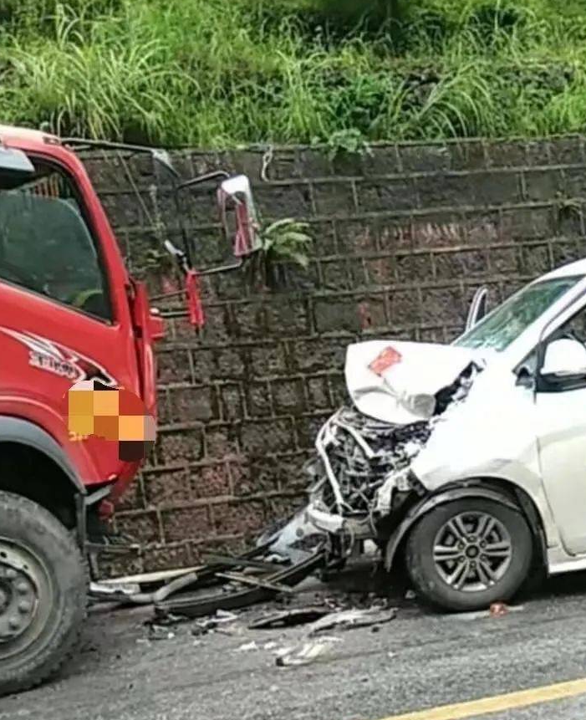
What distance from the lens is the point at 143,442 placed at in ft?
18.0

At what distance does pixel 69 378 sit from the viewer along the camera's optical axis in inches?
203

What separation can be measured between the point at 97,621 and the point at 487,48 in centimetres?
695

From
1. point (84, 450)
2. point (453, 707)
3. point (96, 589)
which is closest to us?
point (453, 707)

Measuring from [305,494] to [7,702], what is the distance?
351 cm

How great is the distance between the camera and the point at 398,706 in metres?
4.40

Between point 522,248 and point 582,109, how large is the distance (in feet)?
5.35

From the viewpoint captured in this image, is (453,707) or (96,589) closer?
(453,707)

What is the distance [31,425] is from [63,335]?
43 centimetres

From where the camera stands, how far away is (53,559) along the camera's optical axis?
5.08 meters

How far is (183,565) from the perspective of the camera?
25.4ft

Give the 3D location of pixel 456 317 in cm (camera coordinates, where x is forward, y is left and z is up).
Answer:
(863, -126, 33)

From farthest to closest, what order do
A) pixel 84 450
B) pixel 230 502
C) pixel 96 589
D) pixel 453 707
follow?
pixel 230 502 → pixel 96 589 → pixel 84 450 → pixel 453 707

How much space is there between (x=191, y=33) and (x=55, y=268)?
5547mm

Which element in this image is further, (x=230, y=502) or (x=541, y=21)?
(x=541, y=21)

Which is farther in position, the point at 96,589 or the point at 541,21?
the point at 541,21

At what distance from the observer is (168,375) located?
7881 millimetres

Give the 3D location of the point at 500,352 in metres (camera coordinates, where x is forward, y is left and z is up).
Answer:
(6.22, -1.15, 0.04)

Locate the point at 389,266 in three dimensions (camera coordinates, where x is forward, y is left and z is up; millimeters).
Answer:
(8489, -725, 705)

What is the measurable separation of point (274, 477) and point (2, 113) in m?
3.37

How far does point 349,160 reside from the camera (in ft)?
28.0

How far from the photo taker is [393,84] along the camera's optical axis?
9.52 metres

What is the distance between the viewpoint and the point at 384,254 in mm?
8498
